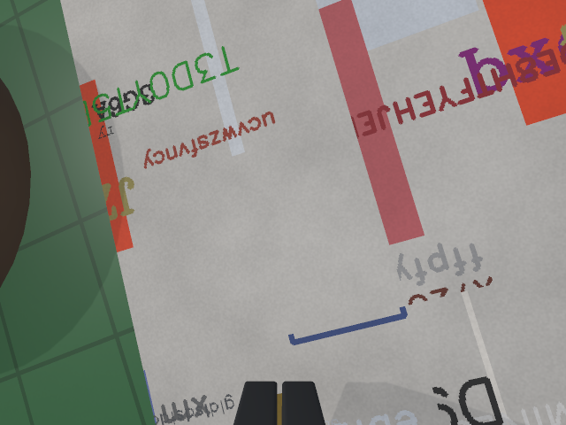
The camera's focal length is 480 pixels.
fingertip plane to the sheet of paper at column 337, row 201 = 2 centimetres
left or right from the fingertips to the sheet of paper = right
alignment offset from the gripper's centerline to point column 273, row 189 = left: 0 centimetres / up: 5 centimetres
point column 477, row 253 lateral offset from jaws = right: 5 centimetres
